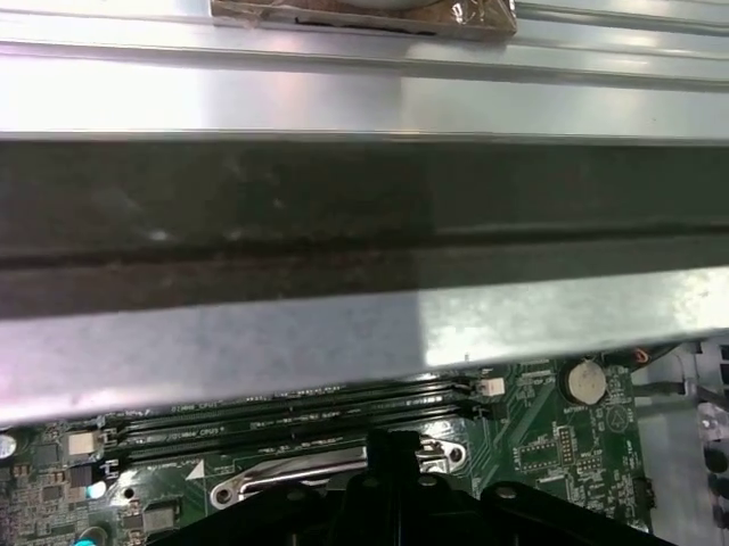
Q1. depth from camera for pixel column 400, row 485
(a) 2.2 inches
(b) 4.6 inches
(c) 1.0 inches
A1. b

Q2. please estimate depth for the silver lever @ column 326, row 463
(a) 6.9 inches
(b) 12.6 inches
(c) 23.1 inches
(d) 42.2 inches
A2. a

Q3. In terms of depth, which comes first from the camera: pixel column 144, row 430 or pixel column 355, row 172?
(a) pixel column 355, row 172
(b) pixel column 144, row 430
A3. a

Q4. How far is pixel column 395, row 512 from where the picture was taken?
(a) 1.2 inches
(b) 2.1 inches
(c) 3.9 inches
A4. c

Q5. camera to pixel column 695, row 449 distance pls
(a) 2.6 inches
(b) 9.3 inches
(c) 1.4 inches
(d) 5.0 inches
A5. b

Q6. Find the distance between pixel column 661, row 71 and the camera.
(a) 6.2 inches
(b) 10.8 inches
A6. b

